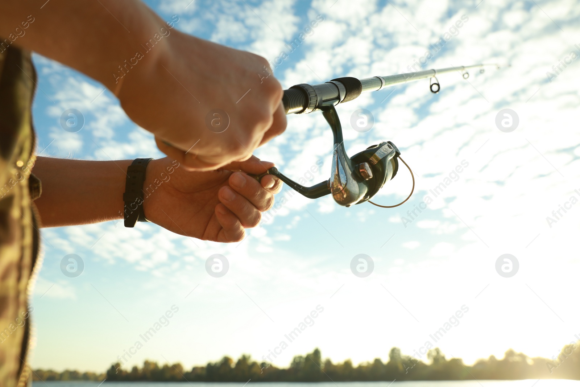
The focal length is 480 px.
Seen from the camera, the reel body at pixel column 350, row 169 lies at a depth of 16.4 inches.
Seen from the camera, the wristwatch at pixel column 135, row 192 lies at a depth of 19.4 inches.
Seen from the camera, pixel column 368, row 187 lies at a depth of 17.0 inches.
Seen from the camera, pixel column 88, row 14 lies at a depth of 8.5 inches.
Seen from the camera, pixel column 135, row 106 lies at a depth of 9.5 inches.
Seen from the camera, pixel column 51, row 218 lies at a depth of 18.2 inches.
